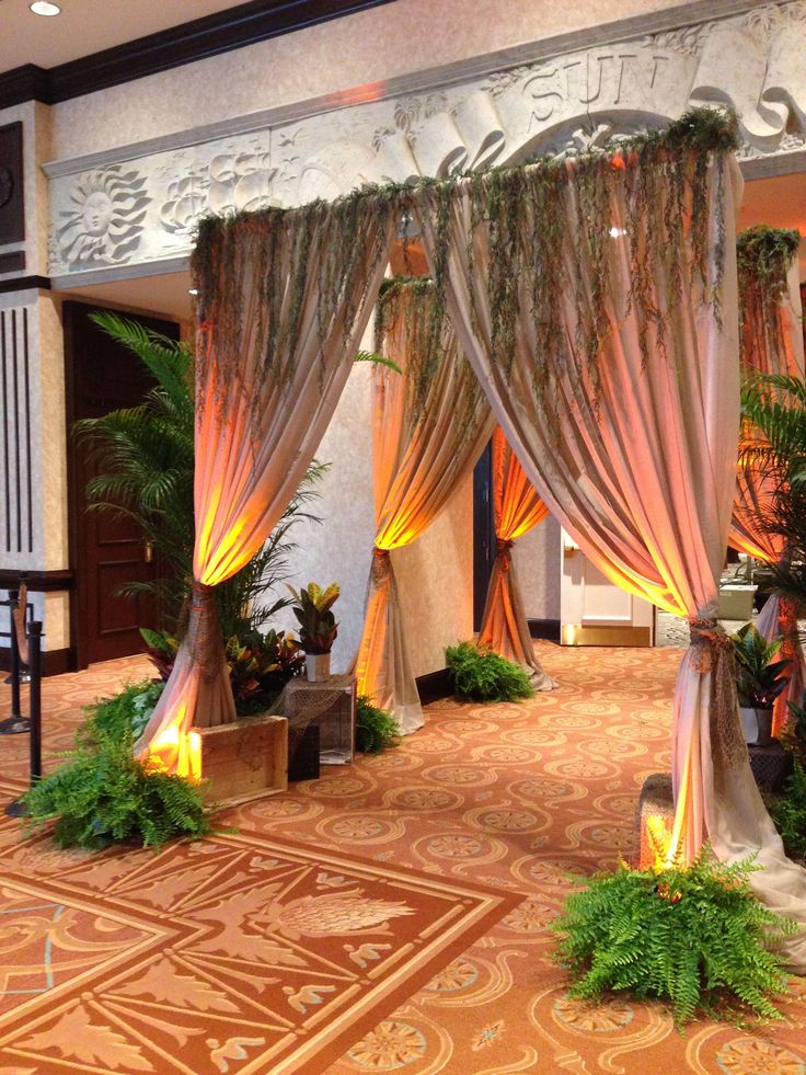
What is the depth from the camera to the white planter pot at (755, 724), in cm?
375.4
